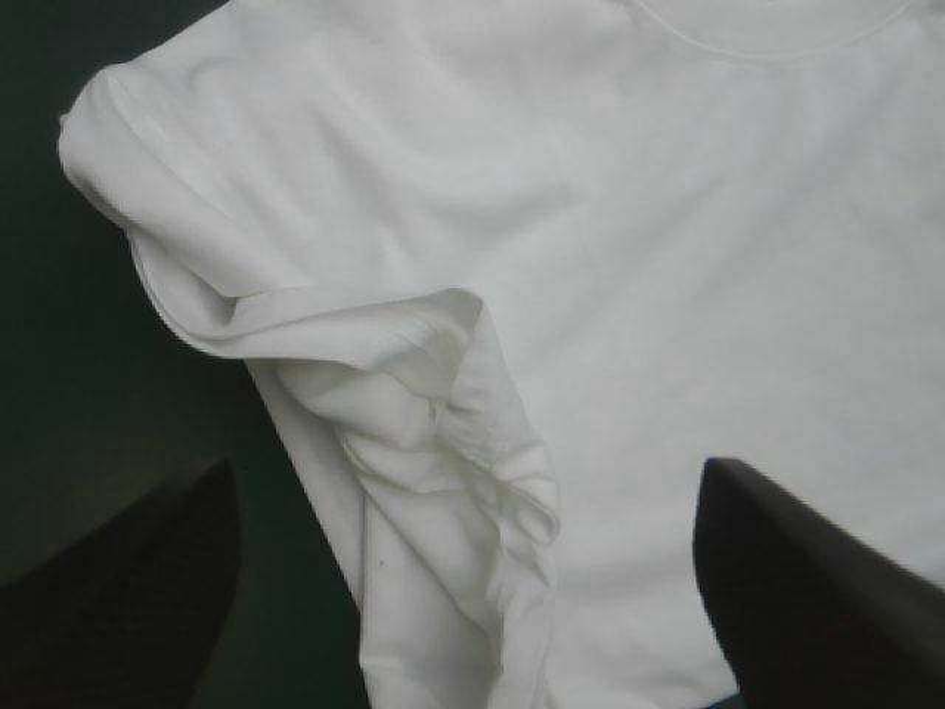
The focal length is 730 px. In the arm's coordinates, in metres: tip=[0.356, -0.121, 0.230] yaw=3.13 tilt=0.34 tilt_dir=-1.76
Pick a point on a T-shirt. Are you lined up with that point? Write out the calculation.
T-shirt: pixel (529, 257)
Going straight down, the gripper lands at: (446, 393)
Error right in the image ≈ 0.031 m
Error up in the image ≈ 0.048 m
Image right, in the arm's axes = (cos(yaw), sin(yaw)) = (cos(3.13), sin(3.13)) = (-1.000, 0.012)
Image up, in the arm's axes = (-sin(yaw), cos(yaw)) = (-0.012, -1.000)
Move = error right · image right + error up · image up = 0.031 · (-1.000, 0.012) + 0.048 · (-0.012, -1.000) = (-0.032, -0.048) m
Goal = tip + move = (0.356, -0.121) + (-0.032, -0.048) = (0.324, -0.169) m
Distance to move = √((-0.032)² + (-0.048)²) = 0.058 m
Lined up (within 0.02 m)? 0.058 ≥ 0.02, so no
